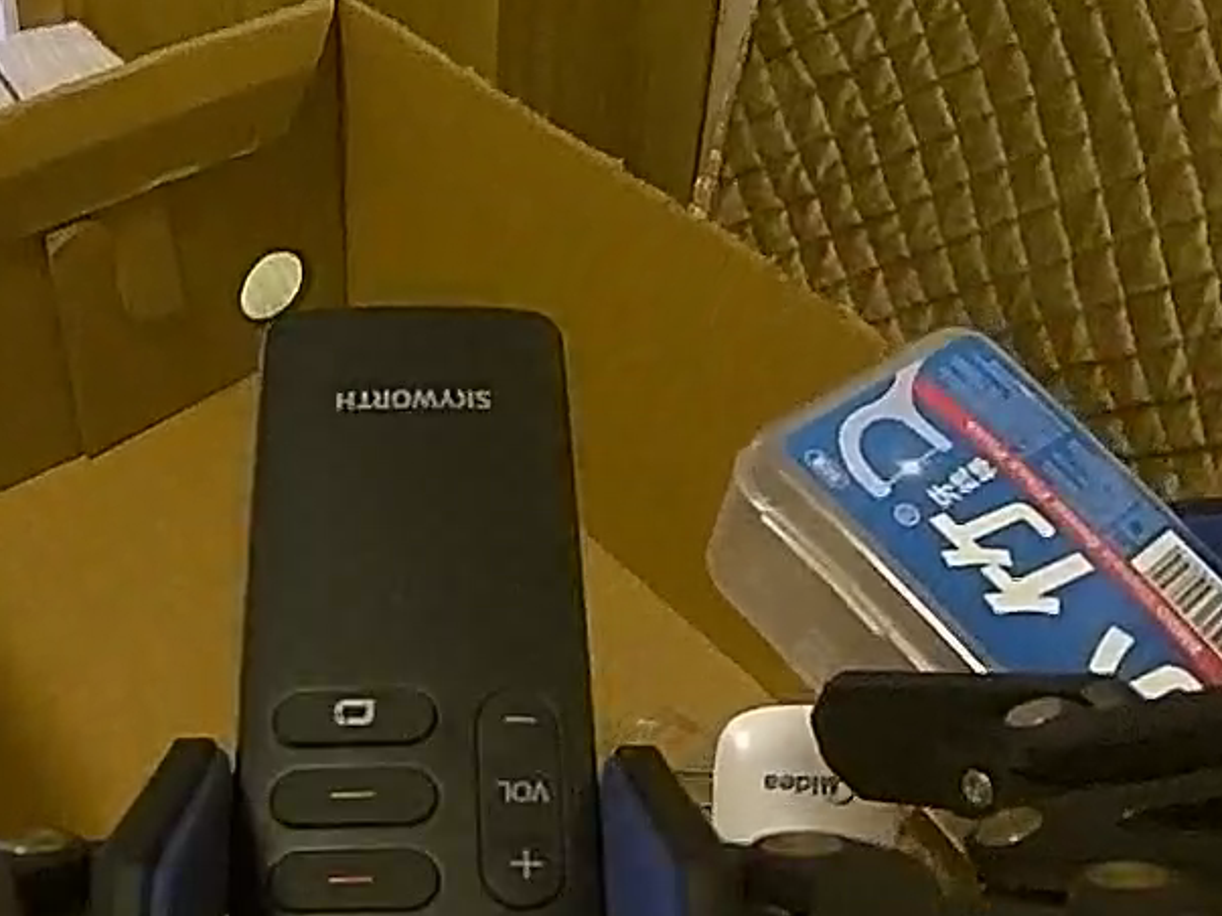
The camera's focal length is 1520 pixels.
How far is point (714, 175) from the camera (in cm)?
94.8
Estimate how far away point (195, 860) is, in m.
0.126
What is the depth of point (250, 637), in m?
0.163
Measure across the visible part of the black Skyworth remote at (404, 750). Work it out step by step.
Real span ≈ 3.6 cm
Edge pixels: (242, 750), (588, 750)
Span in pixels = 588 − 242 = 346 px
